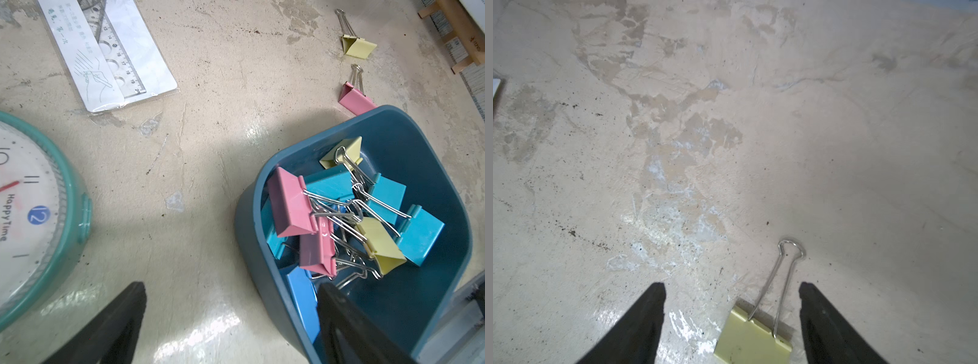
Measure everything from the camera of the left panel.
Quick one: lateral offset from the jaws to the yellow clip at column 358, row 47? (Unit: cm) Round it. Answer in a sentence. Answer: To line the gripper up with the yellow clip at column 358, row 47, it needs to move 19 centimetres right.
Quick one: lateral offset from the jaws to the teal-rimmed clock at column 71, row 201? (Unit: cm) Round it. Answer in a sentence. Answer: To line the gripper up with the teal-rimmed clock at column 71, row 201, it needs to move 10 centimetres left.
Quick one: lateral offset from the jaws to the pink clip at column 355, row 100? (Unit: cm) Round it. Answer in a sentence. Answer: To line the gripper up with the pink clip at column 355, row 100, it needs to move 16 centimetres right.
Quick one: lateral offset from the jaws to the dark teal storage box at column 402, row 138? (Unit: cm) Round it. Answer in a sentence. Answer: To line the gripper up with the dark teal storage box at column 402, row 138, it needs to move 19 centimetres right.
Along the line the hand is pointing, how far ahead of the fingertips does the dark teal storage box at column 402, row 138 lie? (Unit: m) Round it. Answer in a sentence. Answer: Depth-wise, along the approach, the dark teal storage box at column 402, row 138 lies in front of the fingers by 0.17 metres.
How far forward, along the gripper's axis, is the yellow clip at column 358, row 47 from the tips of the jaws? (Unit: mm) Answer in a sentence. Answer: In the gripper's forward direction, the gap from the tips to the yellow clip at column 358, row 47 measures 309 millimetres.
